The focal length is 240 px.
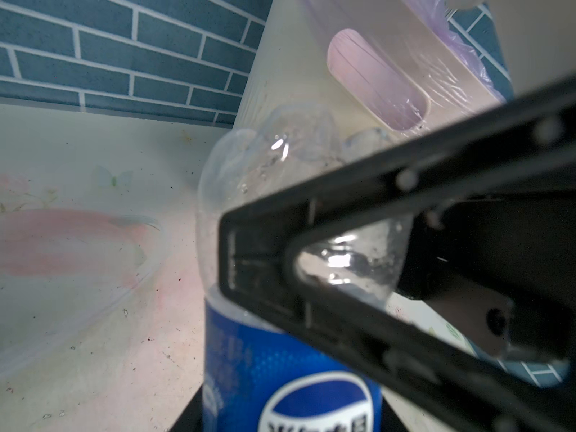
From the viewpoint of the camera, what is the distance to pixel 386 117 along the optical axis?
0.198 m

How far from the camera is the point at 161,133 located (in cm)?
40.0

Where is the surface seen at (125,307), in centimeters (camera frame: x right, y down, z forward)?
(-17.3, 9.1, 25.2)

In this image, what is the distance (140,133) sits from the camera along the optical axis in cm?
37.9

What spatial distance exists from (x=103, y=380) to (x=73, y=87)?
36.2 cm

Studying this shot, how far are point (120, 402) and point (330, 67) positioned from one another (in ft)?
1.070

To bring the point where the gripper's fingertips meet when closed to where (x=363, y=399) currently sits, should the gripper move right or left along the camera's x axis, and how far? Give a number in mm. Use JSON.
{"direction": "right", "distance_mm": 19}

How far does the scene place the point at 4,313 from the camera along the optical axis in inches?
8.04

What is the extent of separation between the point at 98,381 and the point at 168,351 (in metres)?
0.061

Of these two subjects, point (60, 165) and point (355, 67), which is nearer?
point (355, 67)

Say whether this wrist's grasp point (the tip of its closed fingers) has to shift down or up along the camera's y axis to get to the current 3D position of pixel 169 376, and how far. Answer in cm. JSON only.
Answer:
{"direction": "down", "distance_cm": 9.8}

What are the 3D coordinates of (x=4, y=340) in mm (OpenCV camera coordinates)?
(-239, 98, 196)

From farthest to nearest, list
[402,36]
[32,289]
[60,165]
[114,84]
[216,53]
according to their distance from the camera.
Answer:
[216,53] → [114,84] → [60,165] → [32,289] → [402,36]

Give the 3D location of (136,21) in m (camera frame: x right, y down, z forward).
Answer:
(-0.195, -0.234, 0.326)

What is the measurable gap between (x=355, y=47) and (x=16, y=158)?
1.217ft

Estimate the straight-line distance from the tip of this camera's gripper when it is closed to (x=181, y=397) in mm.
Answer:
213

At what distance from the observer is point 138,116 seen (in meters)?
0.400

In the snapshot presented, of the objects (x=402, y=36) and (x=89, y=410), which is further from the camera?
(x=89, y=410)

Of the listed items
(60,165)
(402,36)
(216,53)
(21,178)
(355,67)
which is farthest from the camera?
(216,53)

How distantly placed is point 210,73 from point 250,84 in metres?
0.187

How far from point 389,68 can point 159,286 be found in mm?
301

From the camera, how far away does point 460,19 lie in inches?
21.30

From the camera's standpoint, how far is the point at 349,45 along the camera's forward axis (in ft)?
0.601

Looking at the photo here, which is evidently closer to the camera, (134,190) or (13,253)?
(13,253)

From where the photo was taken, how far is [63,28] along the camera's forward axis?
298 mm

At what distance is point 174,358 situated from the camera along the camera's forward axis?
249mm

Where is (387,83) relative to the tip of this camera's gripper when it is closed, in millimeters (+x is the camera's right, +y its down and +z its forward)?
(74, -146, 92)
